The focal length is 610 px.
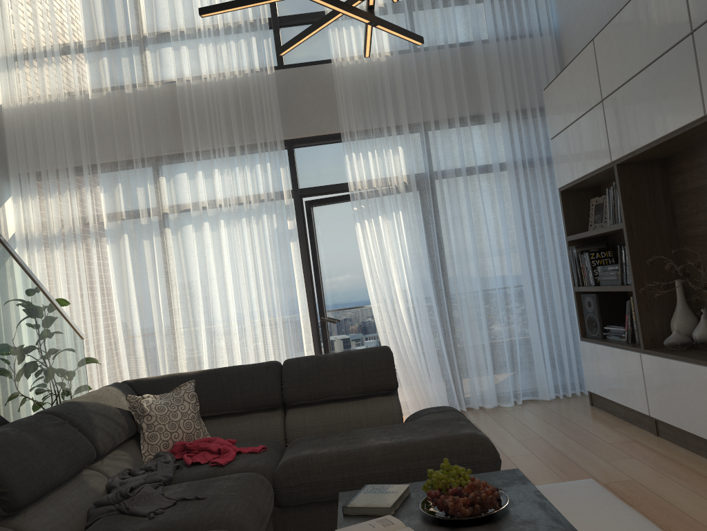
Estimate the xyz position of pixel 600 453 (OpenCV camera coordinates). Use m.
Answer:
(1.42, 1.08, 3.52)

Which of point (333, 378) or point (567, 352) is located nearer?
point (333, 378)

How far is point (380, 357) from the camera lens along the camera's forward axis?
11.5 ft

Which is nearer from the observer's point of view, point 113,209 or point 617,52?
point 617,52

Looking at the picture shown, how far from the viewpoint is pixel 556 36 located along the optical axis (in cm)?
528

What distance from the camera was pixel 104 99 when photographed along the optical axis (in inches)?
202

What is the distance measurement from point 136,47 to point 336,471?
4.10 meters

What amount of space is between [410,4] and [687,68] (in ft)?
9.52

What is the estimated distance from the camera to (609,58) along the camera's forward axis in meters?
3.64

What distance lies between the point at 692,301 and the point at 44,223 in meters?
4.87

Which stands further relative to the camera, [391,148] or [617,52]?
[391,148]

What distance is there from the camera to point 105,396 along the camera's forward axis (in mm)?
3151

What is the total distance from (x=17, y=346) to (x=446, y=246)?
10.8ft

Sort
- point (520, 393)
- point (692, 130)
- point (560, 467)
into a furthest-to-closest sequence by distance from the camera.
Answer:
point (520, 393)
point (560, 467)
point (692, 130)

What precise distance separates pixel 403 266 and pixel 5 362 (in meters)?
3.12

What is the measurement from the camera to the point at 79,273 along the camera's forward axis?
5.13 meters

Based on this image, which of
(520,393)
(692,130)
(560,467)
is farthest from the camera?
(520,393)

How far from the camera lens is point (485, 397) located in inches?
197

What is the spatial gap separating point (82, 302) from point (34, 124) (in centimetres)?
155

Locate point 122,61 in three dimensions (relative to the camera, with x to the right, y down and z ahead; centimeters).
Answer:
(-194, -171, 514)

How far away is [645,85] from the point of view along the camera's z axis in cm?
327

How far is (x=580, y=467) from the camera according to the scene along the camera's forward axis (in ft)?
10.9

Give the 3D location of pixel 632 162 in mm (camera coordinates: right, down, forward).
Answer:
(1718, -635, 3766)
